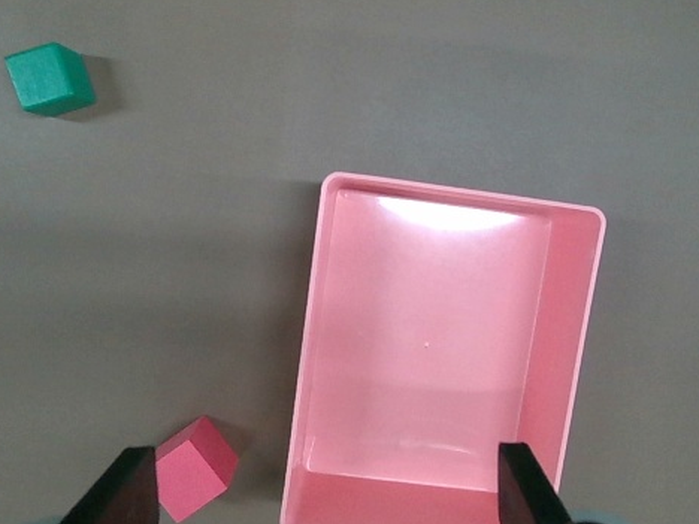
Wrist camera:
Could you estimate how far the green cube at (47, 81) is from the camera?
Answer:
about 20.1 inches
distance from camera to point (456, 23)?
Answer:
about 21.6 inches
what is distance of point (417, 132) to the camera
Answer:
about 22.1 inches
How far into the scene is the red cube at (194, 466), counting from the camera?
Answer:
about 21.3 inches
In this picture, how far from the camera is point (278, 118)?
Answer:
about 22.1 inches
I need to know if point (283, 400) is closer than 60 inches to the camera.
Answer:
yes
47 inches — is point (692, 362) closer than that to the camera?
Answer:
yes
